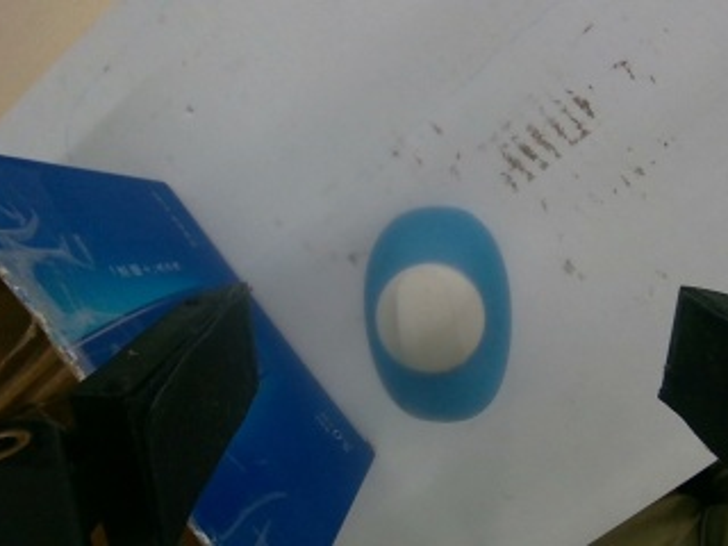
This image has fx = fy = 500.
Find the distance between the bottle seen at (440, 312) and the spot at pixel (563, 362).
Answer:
Approx. 217 mm
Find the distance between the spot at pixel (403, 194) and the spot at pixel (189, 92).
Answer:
Approx. 168 mm
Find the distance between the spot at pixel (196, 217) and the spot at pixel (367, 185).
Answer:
Approx. 125 mm
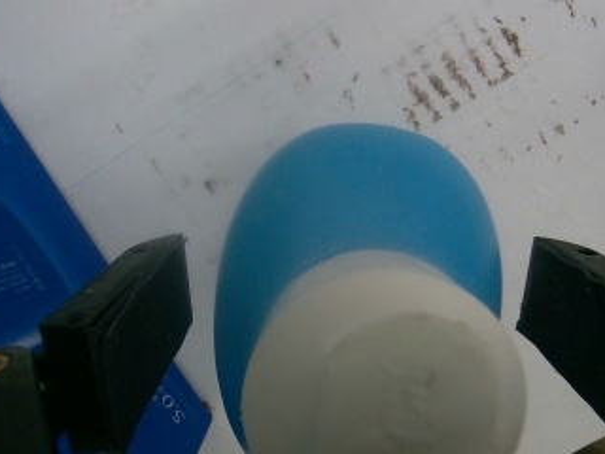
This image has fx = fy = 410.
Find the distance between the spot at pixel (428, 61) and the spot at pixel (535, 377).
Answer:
Approx. 197 mm
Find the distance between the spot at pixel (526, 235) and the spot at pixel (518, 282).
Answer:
Approx. 28 mm
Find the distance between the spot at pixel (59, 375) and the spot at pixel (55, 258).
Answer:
Approx. 158 mm
